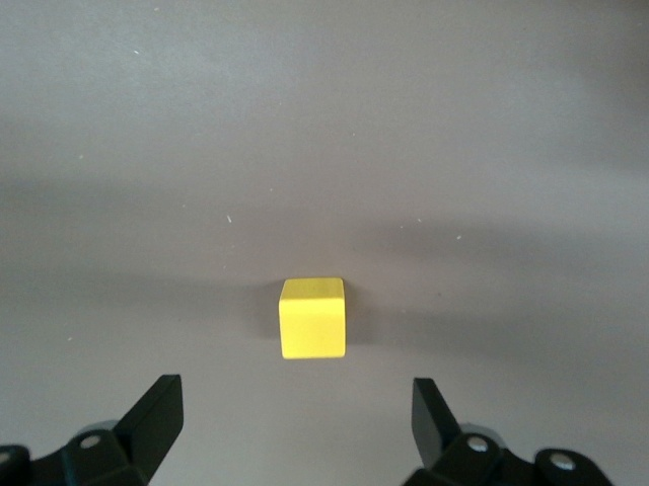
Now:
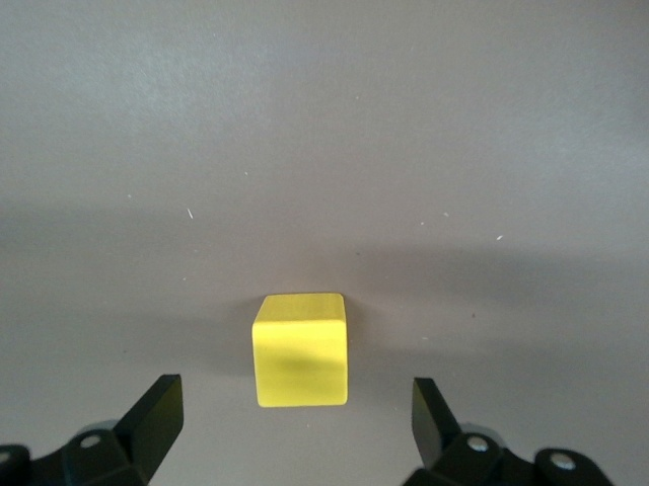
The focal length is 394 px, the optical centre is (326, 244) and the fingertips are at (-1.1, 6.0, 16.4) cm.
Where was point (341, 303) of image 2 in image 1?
[341, 285]
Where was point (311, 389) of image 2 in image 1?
[320, 347]
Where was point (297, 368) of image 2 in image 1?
[310, 332]
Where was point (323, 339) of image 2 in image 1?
[328, 313]
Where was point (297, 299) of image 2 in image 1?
[309, 282]
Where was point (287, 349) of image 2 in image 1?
[302, 320]
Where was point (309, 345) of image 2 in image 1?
[318, 317]
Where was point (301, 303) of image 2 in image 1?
[312, 285]
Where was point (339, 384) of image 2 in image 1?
[339, 343]
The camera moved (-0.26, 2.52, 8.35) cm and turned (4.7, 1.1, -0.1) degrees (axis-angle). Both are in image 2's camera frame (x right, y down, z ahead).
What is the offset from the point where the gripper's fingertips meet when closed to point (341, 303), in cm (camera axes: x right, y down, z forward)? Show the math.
Same point in image 1: (341, 285)
Lens distortion: small, but the point shifts too little to triangulate reliably
Estimated depth: about 23.1 cm
Right of the camera = (x - centre x) * depth / focal length = (341 - 326) * 23.1 / 394 = 0.9 cm
Down from the camera = (y - centre y) * depth / focal length = (303 - 244) * 23.1 / 394 = 3.5 cm
Offset = (right, down, depth) - fingertips = (0.9, 3.5, 23.1) - (-1.1, 6.0, 16.4) = (2.0, -2.5, 6.7) cm
If I closed now, would that point be between the fingertips? no
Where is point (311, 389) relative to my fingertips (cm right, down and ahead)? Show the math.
Same point in image 1: (320, 347)
Lens distortion: small
With the camera's turn undone = (320, 347) rotated by (-4.7, -1.1, 0.1) degrees = (312, 382)
Shift in y = 382 - 389 = -7 px, too small to triangulate
Estimated depth: about 20.9 cm
Right of the camera = (x - centre x) * depth / focal length = (311 - 326) * 20.9 / 394 = -0.8 cm
Down from the camera = (y - centre y) * depth / focal length = (389 - 244) * 20.9 / 394 = 7.7 cm
Offset = (right, down, depth) - fingertips = (-0.8, 7.7, 20.9) - (-1.1, 6.0, 16.4) = (0.3, 1.7, 4.5) cm
If I closed now, would that point be between the fingertips? no
